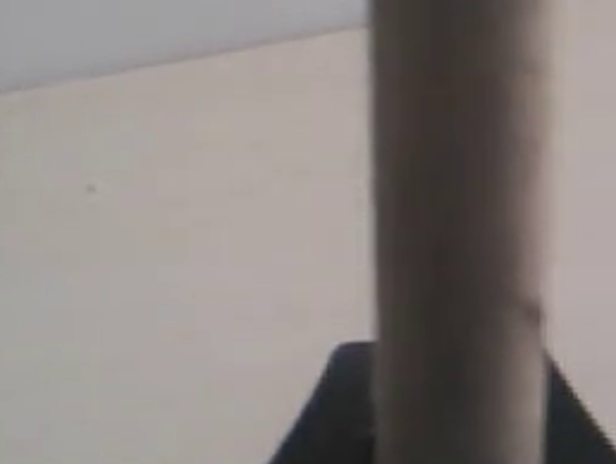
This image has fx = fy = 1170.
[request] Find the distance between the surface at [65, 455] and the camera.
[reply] Depth: 29.3 cm.
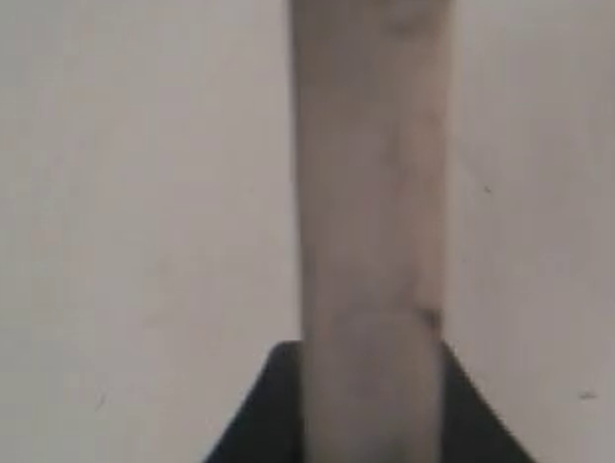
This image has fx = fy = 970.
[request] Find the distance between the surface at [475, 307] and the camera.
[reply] Depth: 29.1 cm.
